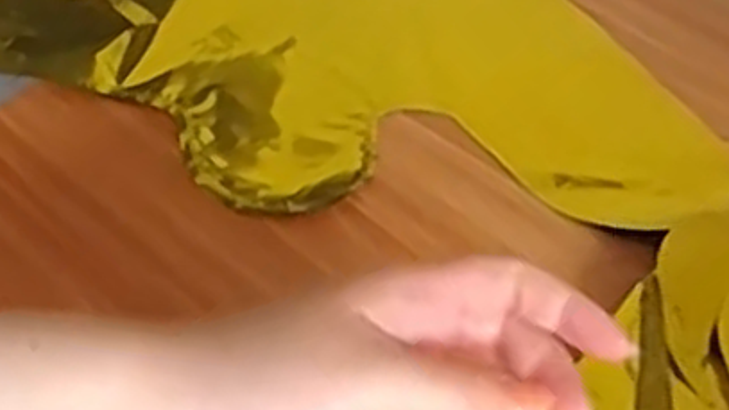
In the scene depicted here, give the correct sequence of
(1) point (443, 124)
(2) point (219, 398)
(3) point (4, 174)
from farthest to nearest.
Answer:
(1) point (443, 124) > (3) point (4, 174) > (2) point (219, 398)

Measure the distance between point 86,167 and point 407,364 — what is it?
0.23m

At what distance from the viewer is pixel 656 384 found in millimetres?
470

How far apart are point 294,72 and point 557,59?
0.452 ft

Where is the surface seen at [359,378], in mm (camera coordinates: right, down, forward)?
(-2, 51, 358)

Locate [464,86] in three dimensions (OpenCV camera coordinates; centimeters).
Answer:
(5.0, -6.0, 60.7)

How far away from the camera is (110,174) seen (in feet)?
1.76

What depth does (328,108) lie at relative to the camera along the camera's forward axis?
1.918 feet

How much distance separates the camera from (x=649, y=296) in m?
0.51

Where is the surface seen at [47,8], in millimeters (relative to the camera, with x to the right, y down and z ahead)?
(-171, -107, 616)

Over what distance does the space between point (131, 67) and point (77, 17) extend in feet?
0.18

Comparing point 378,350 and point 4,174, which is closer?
point 378,350

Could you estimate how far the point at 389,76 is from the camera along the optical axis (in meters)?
0.61

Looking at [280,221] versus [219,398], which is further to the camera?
[280,221]

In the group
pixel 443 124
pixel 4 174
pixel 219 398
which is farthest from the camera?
pixel 443 124

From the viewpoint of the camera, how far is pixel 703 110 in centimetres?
63.1

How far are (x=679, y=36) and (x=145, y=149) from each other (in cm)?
31.5

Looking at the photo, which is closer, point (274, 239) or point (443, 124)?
point (274, 239)

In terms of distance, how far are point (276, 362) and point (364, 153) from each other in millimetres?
226

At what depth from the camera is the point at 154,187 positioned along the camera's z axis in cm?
53.6

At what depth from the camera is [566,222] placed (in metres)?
0.56

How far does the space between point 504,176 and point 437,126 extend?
0.04m

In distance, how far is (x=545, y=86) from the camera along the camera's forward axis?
0.61 metres
